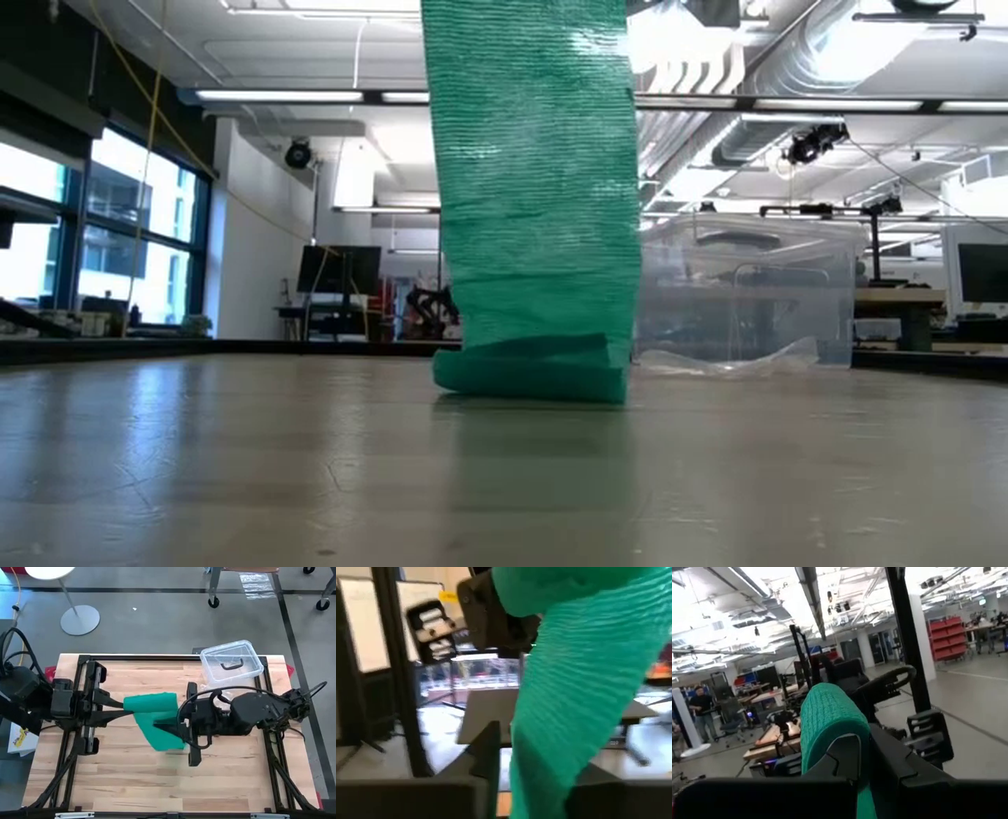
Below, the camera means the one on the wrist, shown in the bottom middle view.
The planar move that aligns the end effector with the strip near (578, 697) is 0.8 inches to the right and 1.0 inches up.
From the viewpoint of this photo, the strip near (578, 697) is 3.1 inches away.
